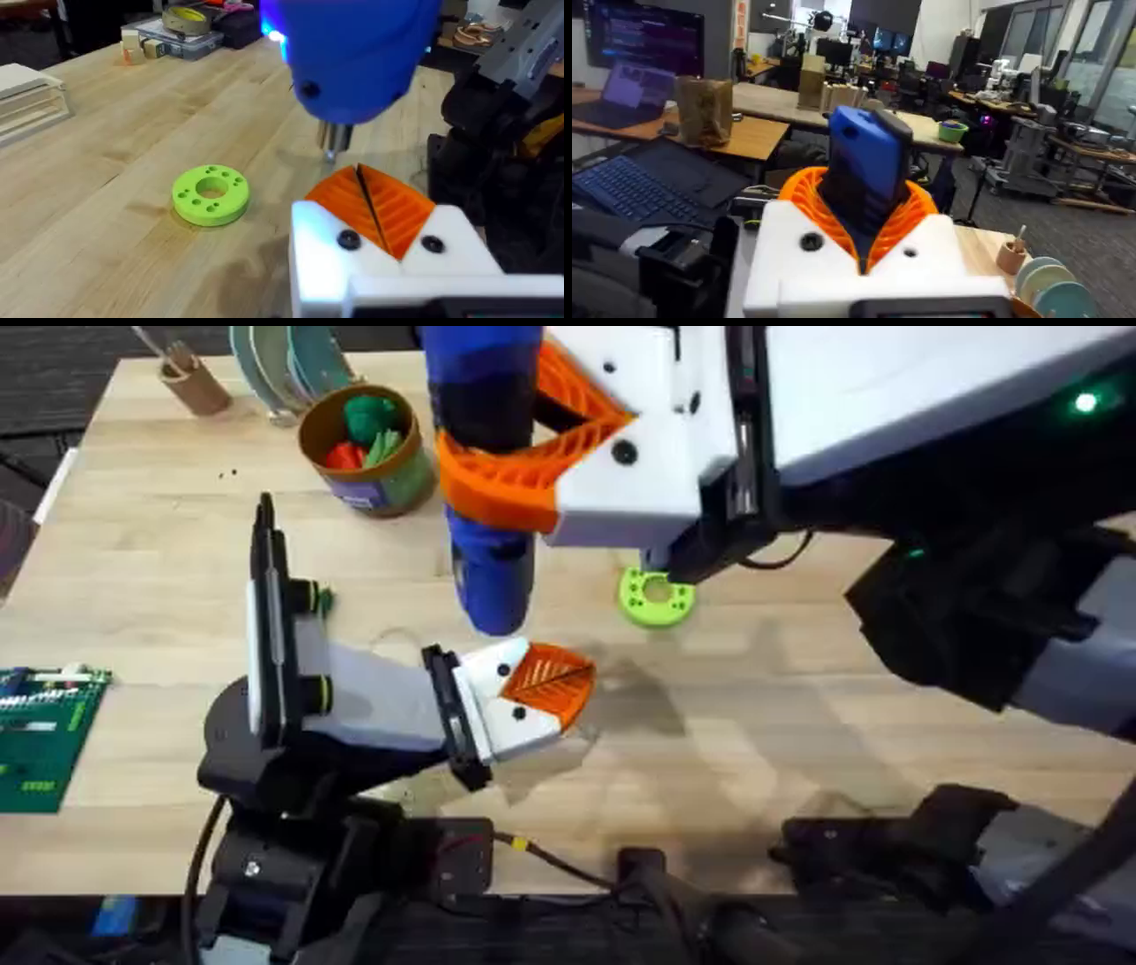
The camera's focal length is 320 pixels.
[request] Not the pixel distance, the real one: how far is the spot at pixel (214,41) from the holder @ (212,209)?
[reply] Somewhere around 52.4 centimeters.
[request] In terms of depth, which comes first from the camera: the spot at pixel (222,62) or the holder @ (212,209)?
[reply] It's the holder @ (212,209).
[request] is the spot at pixel (317,281) more distant from the lens than the spot at pixel (44,251)
Return a boolean.
[reply] false
[request] From the camera, how far is the spot at pixel (326,243)?
[reply] About 11.6 centimeters from the camera.
[request] In this picture, how far from the camera is the spot at pixel (214,41)?
[reply] That's 75.0 centimeters.
[request] Can you estimate how far the spot at pixel (239,154) is from the spot at pixel (317,281)?
[reply] ~37.0 centimeters
[request] I'd like to know the distance between the spot at pixel (326,243) and the spot at pixel (222,62).
[reply] approx 67.3 centimeters
